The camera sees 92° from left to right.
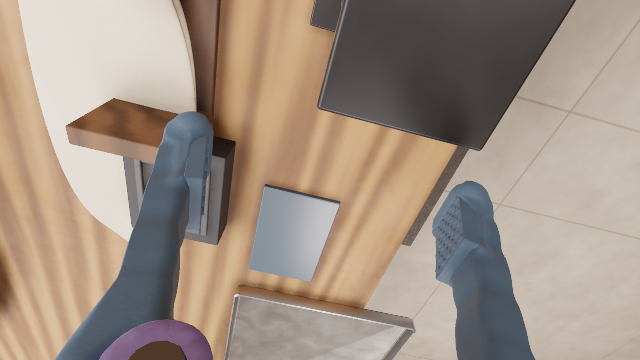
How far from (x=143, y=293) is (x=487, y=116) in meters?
0.140

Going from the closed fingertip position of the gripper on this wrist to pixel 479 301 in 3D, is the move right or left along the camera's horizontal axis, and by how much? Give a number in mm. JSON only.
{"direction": "right", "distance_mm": 39}

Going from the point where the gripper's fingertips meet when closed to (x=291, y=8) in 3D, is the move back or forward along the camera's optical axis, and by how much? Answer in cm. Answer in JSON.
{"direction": "forward", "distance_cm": 17.4}

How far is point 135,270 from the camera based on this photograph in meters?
0.066

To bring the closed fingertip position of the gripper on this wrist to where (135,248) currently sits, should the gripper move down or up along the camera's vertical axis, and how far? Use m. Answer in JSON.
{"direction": "down", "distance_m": 0.018}

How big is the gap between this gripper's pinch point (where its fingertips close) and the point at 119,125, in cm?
26.2

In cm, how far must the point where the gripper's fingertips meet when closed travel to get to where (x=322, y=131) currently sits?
25.5

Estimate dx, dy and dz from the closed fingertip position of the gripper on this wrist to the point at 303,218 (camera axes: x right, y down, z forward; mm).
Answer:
(-29, 59, 319)

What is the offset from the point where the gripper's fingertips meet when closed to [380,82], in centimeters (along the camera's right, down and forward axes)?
(2.0, -3.8, -0.7)

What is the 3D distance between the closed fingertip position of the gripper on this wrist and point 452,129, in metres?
0.058

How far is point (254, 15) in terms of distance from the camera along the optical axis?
0.315 metres

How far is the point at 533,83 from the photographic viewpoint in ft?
3.967

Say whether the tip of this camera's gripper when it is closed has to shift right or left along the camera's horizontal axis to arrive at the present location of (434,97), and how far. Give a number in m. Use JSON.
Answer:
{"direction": "right", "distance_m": 0.043}

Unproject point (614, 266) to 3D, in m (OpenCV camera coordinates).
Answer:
(1.653, 0.486, 1.745)

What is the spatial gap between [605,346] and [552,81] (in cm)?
215.4

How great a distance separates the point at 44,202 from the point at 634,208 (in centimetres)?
221.7

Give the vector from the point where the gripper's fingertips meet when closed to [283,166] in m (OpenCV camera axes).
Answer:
(-0.054, -0.016, 0.280)

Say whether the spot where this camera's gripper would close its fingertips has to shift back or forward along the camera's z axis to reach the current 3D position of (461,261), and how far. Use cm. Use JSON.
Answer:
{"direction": "back", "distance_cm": 2.9}

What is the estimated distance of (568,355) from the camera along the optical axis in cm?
228.1

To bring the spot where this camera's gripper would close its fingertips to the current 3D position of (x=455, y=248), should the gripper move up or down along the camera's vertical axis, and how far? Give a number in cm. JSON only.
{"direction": "down", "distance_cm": 2.6}
